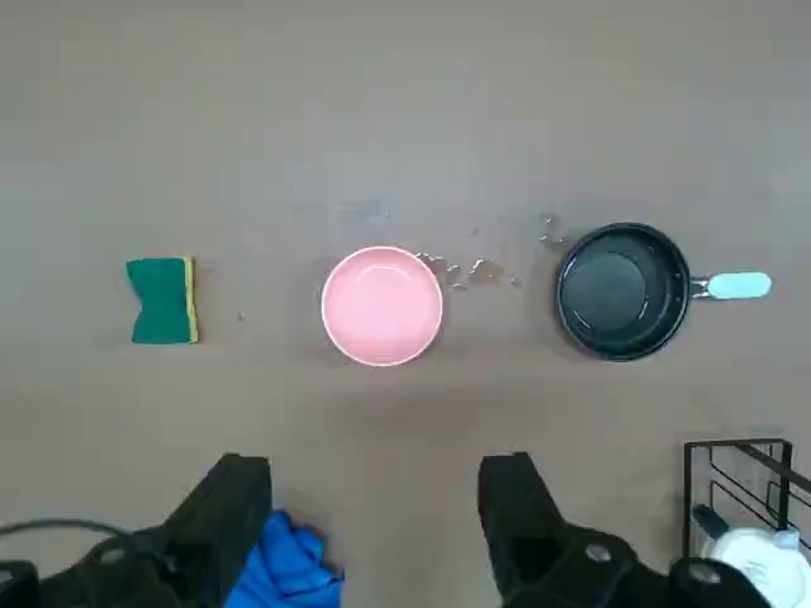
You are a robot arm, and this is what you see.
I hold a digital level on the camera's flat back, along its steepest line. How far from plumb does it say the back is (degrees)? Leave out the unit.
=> 84
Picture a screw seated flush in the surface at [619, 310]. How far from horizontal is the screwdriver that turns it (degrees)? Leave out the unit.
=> 89
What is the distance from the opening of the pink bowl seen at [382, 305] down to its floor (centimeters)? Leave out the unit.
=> 3.0
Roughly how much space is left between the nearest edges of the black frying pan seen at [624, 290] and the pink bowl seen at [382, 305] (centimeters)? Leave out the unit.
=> 13.8
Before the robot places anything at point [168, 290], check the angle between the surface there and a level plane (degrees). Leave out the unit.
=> 2
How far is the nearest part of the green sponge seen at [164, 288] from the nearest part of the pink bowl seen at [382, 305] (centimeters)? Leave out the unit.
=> 16.0
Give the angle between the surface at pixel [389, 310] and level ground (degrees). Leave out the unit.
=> 1
